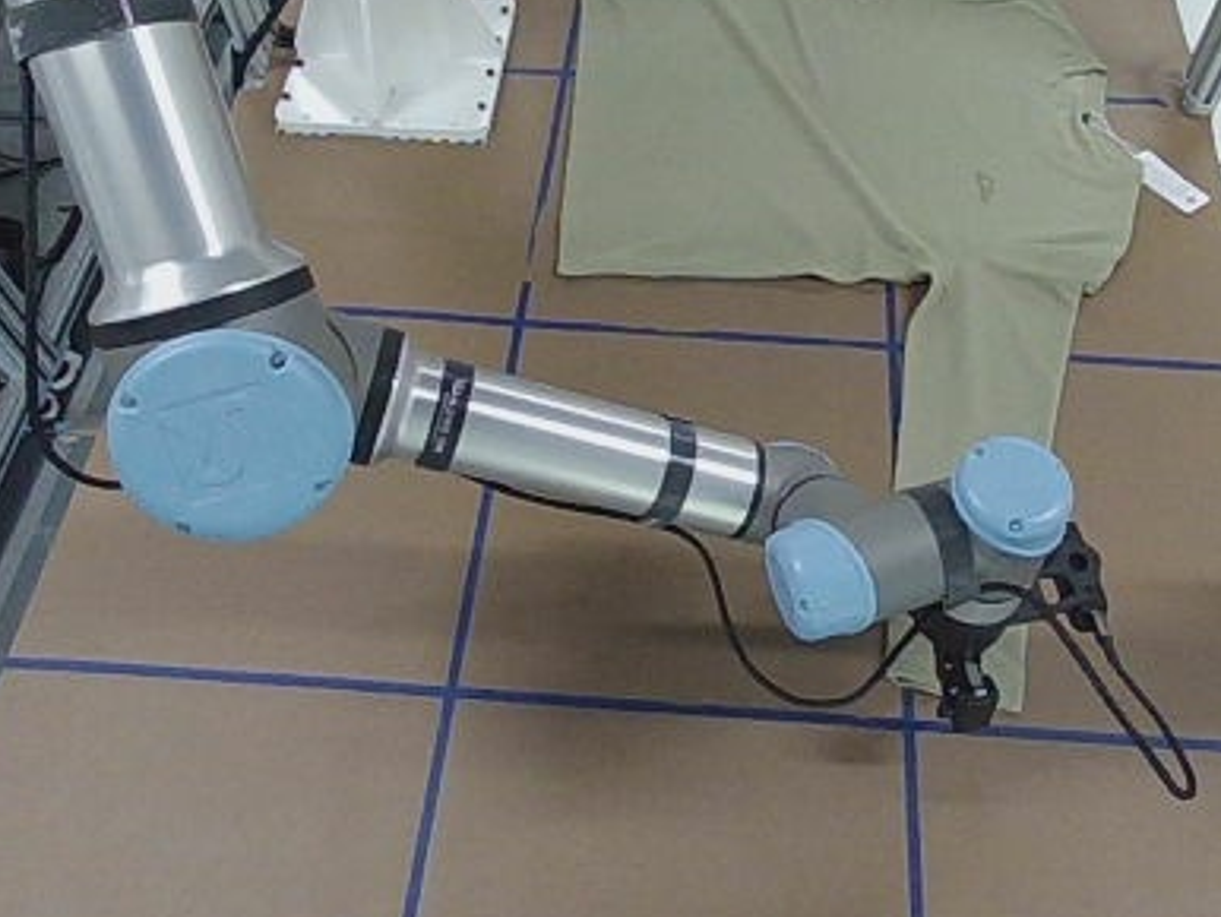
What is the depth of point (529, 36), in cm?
152.2
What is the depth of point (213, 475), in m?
0.595
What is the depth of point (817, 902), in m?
0.925
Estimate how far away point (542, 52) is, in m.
1.506
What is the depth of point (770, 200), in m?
1.348
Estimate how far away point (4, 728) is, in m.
1.001
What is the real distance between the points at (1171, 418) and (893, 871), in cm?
54.3
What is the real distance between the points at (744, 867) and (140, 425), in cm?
60.8
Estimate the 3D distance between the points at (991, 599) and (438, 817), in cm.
49.1
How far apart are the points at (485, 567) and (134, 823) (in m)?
0.351
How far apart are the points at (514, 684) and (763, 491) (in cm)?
34.0
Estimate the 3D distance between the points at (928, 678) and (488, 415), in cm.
48.6
